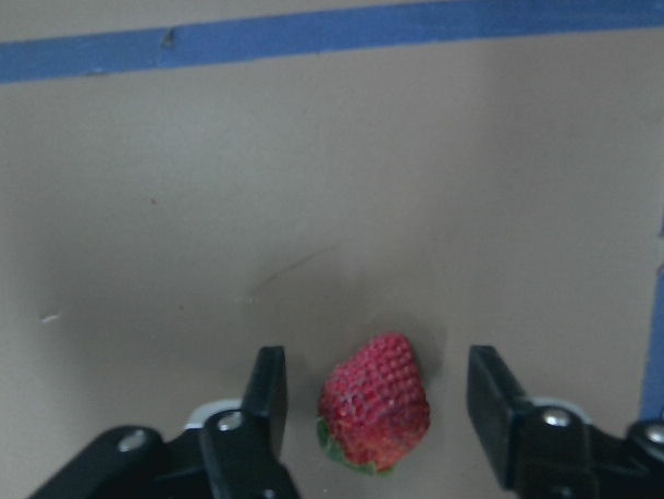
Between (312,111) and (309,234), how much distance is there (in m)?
0.034

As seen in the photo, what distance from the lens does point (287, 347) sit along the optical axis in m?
0.158

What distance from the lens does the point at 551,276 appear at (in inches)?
5.88

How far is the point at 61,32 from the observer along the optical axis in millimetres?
133

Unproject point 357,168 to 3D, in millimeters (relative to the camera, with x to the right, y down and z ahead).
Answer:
(7, -22, 141)

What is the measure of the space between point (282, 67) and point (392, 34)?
0.030 metres

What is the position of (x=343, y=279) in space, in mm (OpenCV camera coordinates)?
(3, 9, 151)

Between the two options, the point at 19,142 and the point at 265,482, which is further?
the point at 19,142

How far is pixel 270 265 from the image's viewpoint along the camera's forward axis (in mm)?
150

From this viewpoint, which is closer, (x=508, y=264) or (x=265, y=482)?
(x=265, y=482)

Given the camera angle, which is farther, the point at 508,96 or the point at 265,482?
the point at 508,96

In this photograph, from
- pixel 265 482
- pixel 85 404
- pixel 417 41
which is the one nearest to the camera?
pixel 265 482

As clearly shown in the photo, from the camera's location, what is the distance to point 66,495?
3.52 inches

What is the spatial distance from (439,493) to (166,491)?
107 mm

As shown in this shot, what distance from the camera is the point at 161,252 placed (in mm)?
150

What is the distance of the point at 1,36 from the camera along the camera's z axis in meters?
0.133

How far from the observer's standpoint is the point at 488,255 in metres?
0.148

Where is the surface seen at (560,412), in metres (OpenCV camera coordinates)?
(0.048, 0.034, 0.107)

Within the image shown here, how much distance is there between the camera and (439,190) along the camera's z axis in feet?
0.468

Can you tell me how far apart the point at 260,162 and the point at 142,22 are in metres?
0.046

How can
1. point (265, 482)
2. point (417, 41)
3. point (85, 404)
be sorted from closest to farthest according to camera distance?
point (265, 482) → point (417, 41) → point (85, 404)

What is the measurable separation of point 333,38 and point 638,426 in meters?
0.113
